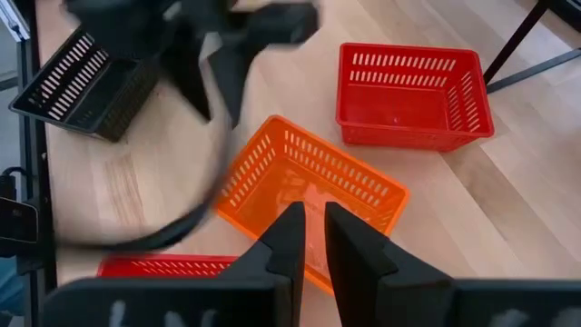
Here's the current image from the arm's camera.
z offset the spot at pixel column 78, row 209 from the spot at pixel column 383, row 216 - 49 millimetres
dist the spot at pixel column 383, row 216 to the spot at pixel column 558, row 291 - 246 millimetres
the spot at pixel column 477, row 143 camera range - 339 millimetres
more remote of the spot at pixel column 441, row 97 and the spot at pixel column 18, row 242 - the spot at pixel column 441, row 97
